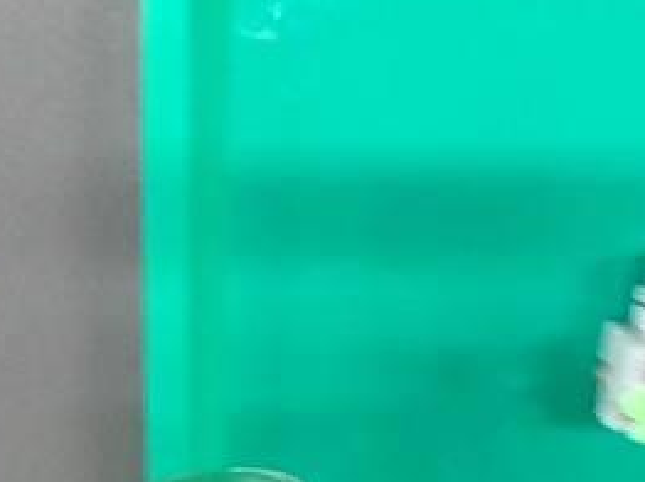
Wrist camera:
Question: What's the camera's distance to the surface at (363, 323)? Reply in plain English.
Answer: Close to 34.3 centimetres.

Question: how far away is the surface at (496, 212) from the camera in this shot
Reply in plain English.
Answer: 33.5 centimetres or so.

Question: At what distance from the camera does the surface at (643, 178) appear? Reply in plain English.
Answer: 33.3 centimetres or so.

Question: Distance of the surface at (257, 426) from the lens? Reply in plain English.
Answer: The surface at (257, 426) sits about 35.1 centimetres away.

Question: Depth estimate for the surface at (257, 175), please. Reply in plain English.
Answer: I'd say 32.8 centimetres.

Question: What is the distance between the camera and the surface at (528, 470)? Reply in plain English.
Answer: 36.0 centimetres or so.

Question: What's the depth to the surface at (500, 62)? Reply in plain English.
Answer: Maybe 32.3 centimetres.

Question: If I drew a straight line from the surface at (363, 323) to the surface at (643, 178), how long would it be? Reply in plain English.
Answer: I get 10.8 centimetres.

